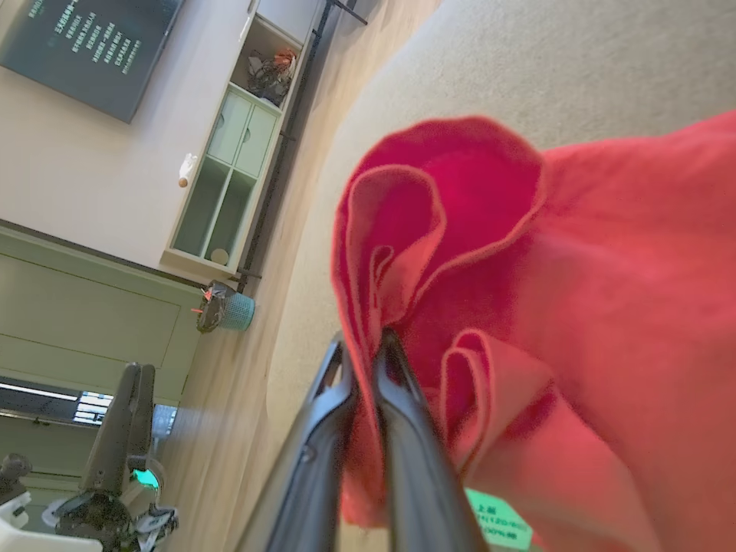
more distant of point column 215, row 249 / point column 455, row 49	point column 215, row 249
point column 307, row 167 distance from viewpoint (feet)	6.8
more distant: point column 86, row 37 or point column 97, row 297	point column 97, row 297
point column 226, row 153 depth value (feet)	6.9
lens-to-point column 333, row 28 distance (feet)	8.6
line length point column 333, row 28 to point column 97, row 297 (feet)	8.2
